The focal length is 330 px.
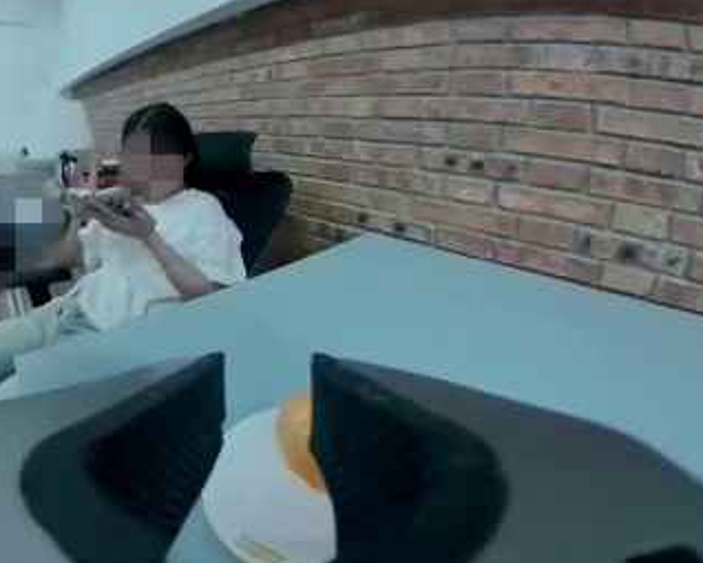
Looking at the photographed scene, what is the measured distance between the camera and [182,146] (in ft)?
2.203

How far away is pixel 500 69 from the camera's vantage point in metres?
0.609

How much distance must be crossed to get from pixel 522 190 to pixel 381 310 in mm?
415

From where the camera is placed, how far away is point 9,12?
51.34 inches

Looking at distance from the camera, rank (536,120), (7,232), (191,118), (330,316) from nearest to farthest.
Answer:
(7,232), (330,316), (536,120), (191,118)

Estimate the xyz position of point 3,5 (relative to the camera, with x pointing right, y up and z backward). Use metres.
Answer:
(-3.015, 2.303, -1.224)

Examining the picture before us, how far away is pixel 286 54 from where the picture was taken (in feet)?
2.809

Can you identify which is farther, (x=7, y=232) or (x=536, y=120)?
(x=536, y=120)

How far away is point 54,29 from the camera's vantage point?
1.724 meters

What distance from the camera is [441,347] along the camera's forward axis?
18.39 inches

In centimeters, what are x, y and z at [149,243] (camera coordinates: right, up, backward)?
(-42.1, 6.4, -61.7)

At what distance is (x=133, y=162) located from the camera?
626 millimetres

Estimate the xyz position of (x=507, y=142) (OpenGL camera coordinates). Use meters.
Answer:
(0.343, 0.276, -0.663)

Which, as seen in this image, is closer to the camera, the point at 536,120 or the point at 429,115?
the point at 536,120

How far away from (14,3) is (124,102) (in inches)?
81.10

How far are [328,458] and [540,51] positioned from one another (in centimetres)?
78.4

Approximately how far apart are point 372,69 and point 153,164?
0.604m

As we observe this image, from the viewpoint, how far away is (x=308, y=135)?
0.916 m

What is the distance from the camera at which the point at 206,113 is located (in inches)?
44.80

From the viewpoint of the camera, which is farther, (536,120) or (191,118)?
(191,118)

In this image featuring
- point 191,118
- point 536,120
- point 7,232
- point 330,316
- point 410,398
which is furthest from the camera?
point 191,118

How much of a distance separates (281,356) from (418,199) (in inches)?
21.76

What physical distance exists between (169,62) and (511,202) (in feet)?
5.055
